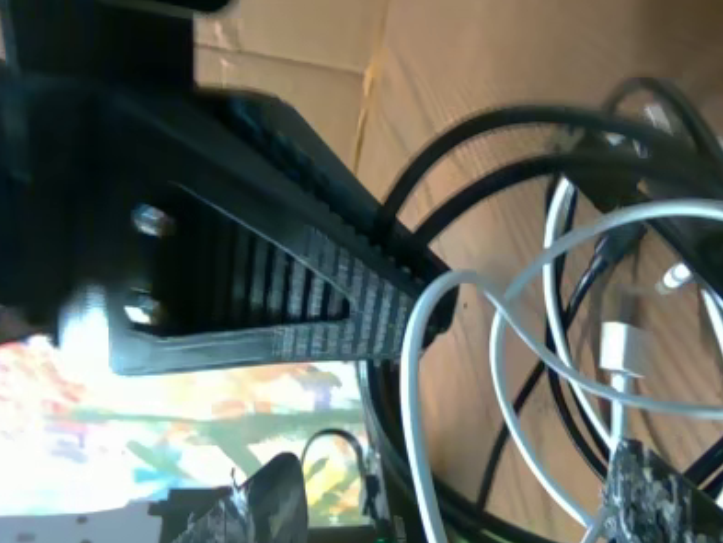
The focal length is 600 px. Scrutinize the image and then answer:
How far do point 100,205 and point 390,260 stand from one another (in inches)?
2.45

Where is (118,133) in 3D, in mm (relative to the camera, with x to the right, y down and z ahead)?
(-48, -28, 128)

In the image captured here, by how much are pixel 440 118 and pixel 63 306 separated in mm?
361

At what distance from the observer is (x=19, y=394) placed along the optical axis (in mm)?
1030

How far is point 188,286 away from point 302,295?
0.03m

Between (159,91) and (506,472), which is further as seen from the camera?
(506,472)

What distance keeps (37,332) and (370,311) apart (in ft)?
0.27

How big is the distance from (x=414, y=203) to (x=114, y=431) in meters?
0.83

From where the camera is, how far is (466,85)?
40.4 cm

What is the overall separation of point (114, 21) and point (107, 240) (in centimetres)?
4.8

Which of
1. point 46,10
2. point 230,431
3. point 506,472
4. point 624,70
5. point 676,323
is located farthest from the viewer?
point 230,431

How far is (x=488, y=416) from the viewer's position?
316mm

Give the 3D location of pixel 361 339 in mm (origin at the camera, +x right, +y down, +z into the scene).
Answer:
(0, 14, 128)

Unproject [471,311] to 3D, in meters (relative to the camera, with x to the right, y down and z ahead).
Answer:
(0.067, 0.024, 0.355)

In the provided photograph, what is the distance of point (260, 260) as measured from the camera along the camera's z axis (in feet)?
0.43

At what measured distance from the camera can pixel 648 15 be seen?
204 mm

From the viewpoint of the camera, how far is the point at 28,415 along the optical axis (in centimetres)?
105.4

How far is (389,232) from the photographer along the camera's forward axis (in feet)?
0.44

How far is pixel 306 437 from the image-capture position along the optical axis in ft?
3.81

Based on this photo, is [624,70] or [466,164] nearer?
[624,70]

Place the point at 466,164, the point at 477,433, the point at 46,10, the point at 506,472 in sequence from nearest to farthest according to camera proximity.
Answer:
the point at 46,10 < the point at 506,472 < the point at 477,433 < the point at 466,164

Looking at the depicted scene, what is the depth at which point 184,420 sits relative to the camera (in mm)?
1106

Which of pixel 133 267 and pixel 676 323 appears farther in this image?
pixel 676 323
